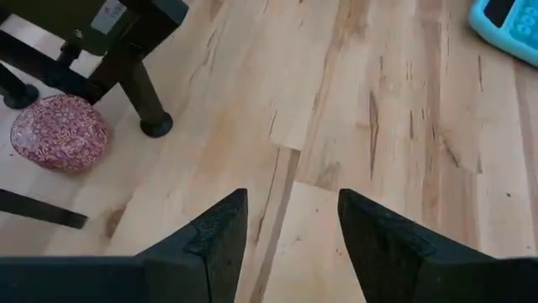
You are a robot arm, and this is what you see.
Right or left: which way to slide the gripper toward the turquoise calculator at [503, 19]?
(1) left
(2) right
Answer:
(2) right
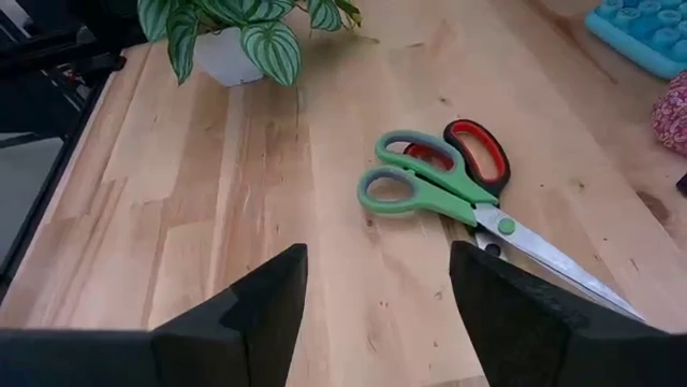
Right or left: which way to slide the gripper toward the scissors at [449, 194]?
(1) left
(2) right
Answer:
(2) right
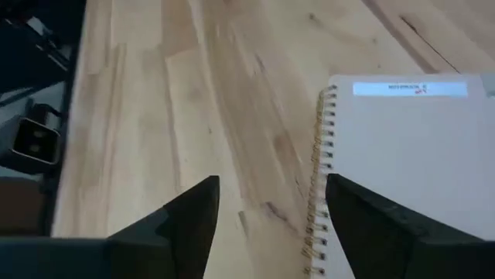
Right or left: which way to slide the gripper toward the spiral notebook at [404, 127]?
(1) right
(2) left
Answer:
(1) right
